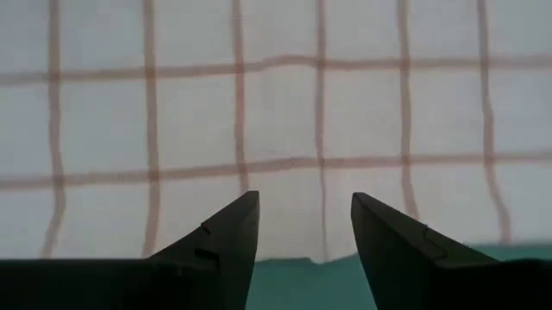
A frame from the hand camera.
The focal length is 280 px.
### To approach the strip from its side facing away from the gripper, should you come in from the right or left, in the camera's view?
left

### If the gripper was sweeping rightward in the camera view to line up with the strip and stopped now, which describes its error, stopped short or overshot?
overshot

